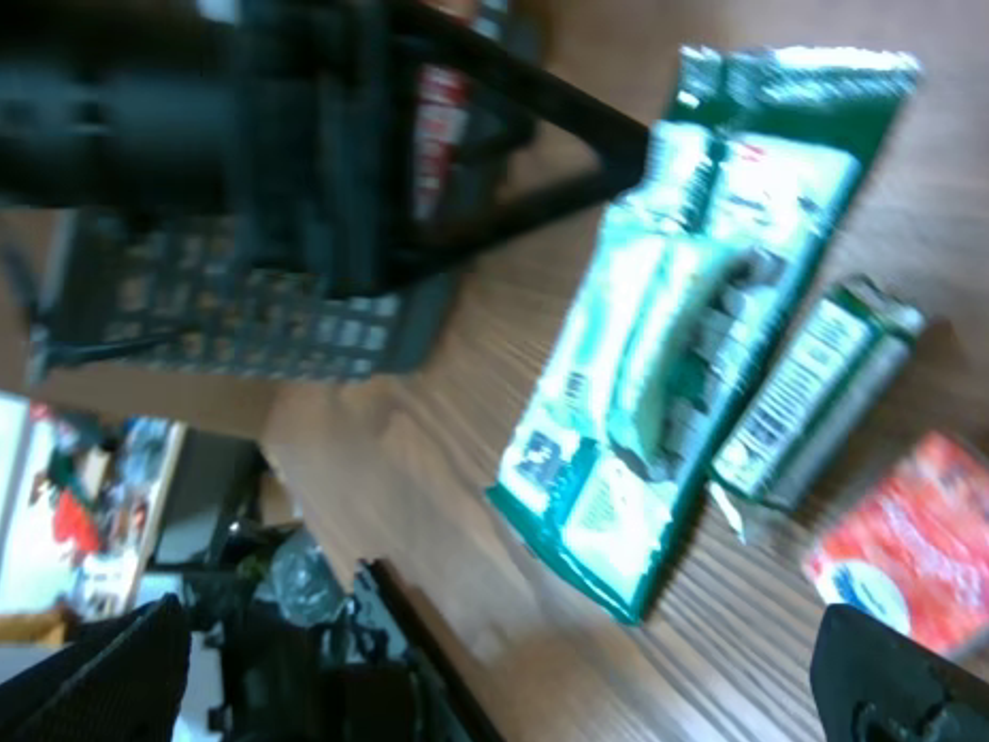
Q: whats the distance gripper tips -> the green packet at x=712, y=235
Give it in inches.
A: Roughly 11.8 inches.
